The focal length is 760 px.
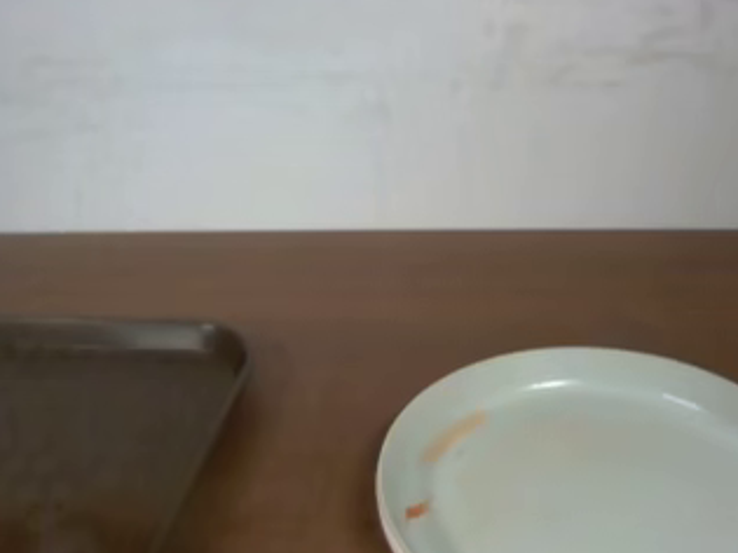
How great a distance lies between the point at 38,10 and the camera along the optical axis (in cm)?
60.1

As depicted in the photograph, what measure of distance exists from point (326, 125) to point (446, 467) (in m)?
0.34

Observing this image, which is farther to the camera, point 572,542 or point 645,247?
point 645,247

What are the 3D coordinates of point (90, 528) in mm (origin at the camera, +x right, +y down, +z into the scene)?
(-129, 117, 343)

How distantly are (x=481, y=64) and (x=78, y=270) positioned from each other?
35.5cm

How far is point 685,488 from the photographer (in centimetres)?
34.1

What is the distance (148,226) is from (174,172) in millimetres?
59

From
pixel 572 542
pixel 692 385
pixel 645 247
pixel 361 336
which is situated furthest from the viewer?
pixel 645 247

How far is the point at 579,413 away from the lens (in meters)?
0.39

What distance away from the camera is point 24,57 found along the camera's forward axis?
61.9 cm

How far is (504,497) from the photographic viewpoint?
34.2cm

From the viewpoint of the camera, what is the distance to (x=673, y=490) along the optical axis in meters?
0.34

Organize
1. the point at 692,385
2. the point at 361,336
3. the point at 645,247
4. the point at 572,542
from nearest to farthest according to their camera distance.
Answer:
1. the point at 572,542
2. the point at 692,385
3. the point at 361,336
4. the point at 645,247

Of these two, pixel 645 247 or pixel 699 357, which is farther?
pixel 645 247

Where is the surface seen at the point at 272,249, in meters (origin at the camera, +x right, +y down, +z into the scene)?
(-0.079, -0.022, 0.629)

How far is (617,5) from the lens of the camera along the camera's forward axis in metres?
0.55

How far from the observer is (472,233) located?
0.63 meters

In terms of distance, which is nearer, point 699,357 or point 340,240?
point 699,357

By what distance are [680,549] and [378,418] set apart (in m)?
0.17

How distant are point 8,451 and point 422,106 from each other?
38.1 cm

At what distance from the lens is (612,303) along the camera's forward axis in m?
0.51

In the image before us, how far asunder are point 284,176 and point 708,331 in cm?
34.6

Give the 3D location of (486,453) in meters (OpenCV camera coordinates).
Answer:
(0.057, 0.087, 0.369)
